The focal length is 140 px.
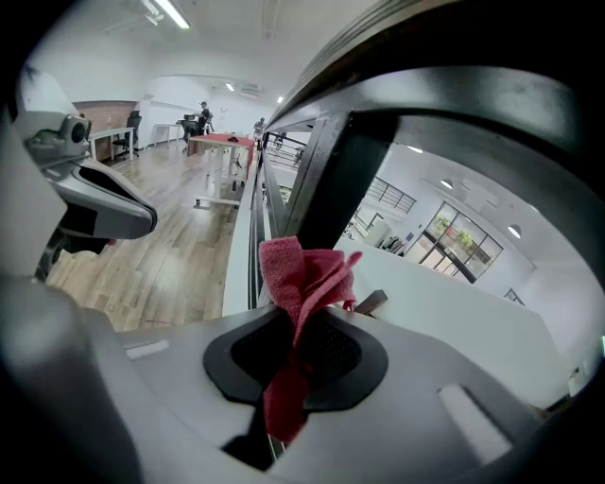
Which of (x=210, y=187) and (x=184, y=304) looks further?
(x=210, y=187)

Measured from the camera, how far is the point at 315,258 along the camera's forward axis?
0.323ft

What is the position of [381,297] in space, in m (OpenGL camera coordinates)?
(0.813, -0.604, -1.261)

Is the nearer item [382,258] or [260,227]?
[260,227]

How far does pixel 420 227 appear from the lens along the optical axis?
5295mm

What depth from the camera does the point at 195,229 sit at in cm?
103.2

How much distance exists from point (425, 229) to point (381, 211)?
239.8 cm

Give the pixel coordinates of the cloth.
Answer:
(298,284)

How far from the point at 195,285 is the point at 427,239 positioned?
24.979ft

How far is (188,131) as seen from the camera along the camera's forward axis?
237.6 centimetres

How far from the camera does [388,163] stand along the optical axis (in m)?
4.321

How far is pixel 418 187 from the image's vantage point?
510.9 centimetres

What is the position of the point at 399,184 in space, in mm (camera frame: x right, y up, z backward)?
(4017, 2149, -4929)

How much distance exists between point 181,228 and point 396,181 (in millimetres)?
6508

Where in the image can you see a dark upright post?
[331, 180]

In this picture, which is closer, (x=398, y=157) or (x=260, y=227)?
(x=260, y=227)

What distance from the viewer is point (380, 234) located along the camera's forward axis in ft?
21.280

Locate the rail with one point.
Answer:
(453, 56)

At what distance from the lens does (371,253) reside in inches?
61.68

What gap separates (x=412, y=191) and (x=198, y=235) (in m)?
7.450
